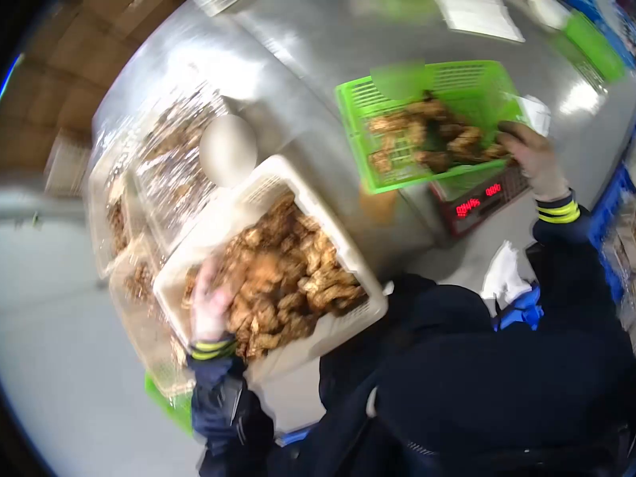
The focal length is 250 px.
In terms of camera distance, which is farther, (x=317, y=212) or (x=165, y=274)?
(x=165, y=274)

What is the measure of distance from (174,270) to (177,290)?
66mm

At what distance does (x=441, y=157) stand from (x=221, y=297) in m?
0.435

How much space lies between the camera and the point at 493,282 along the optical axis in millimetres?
1104

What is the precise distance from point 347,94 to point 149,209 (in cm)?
60.2

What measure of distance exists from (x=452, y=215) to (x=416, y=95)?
10.61 inches

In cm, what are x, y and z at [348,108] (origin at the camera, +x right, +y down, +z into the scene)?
(4.8, -22.6, 37.9)

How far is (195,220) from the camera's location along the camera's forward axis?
1.695ft

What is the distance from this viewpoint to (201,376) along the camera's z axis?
28.3 cm

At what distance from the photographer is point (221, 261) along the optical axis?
12.20 inches

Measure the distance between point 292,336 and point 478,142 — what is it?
1.885ft

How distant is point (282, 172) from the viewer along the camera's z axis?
0.431 meters

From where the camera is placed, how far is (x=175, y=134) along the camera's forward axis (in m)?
0.614

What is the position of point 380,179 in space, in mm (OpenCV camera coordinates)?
(119, -113, 450)

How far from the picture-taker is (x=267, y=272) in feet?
1.051

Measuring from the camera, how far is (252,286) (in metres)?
0.324

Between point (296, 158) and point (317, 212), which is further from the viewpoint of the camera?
point (296, 158)

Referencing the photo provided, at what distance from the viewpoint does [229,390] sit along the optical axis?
260 mm

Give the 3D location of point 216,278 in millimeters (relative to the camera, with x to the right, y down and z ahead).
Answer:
(-140, 54, 313)

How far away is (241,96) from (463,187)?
675 mm
